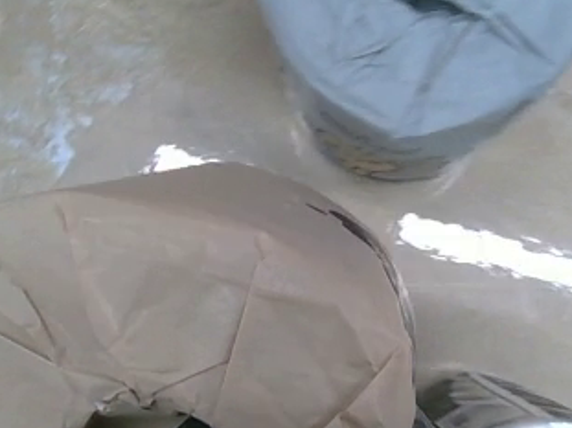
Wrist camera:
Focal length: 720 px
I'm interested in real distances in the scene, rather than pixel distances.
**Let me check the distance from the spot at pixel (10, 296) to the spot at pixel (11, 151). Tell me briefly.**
About 24 cm.

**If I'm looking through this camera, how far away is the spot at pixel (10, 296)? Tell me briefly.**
Roughly 12 cm.

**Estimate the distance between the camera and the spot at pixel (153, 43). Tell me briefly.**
Looks like 35 cm.

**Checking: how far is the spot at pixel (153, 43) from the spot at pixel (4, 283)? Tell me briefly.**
About 24 cm apart.

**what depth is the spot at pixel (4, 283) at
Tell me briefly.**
Maybe 12 cm.

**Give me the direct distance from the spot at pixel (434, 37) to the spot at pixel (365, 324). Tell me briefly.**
Around 13 cm.

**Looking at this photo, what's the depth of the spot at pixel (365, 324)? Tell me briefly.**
11 cm, roughly.

